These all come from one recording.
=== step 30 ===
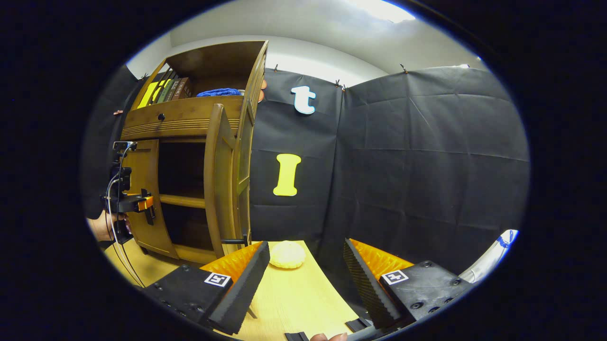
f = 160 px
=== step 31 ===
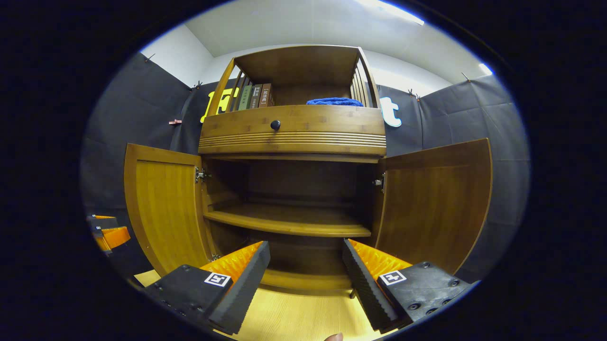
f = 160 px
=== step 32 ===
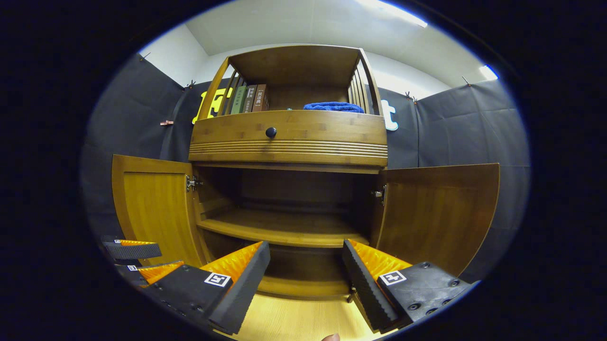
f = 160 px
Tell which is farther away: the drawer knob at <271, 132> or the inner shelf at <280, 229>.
It would be the inner shelf.
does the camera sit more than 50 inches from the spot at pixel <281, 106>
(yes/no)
no
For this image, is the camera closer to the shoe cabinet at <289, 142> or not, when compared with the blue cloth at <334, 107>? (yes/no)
yes
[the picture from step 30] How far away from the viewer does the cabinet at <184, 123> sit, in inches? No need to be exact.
Roughly 13 inches.
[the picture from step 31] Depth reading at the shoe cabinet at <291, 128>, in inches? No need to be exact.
It's roughly 14 inches from the lens.
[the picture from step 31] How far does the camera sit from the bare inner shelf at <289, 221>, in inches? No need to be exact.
Roughly 19 inches from the viewpoint.
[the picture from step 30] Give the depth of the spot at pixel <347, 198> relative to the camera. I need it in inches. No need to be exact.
I'd estimate 42 inches.
